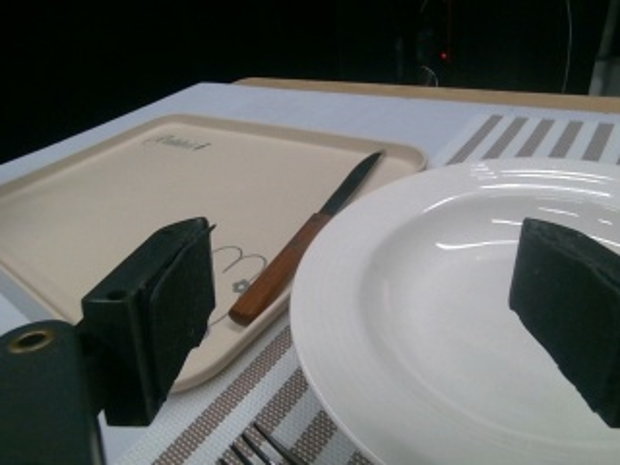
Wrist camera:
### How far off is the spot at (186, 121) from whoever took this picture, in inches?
Depth: 21in.

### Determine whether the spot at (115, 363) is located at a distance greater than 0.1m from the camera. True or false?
false

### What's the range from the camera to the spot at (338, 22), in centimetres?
144cm.

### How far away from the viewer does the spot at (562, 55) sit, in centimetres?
The spot at (562, 55) sits about 144cm away.

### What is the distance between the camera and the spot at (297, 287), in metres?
0.19m from the camera.

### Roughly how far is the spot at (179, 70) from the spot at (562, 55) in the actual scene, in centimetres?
It's about 131cm.

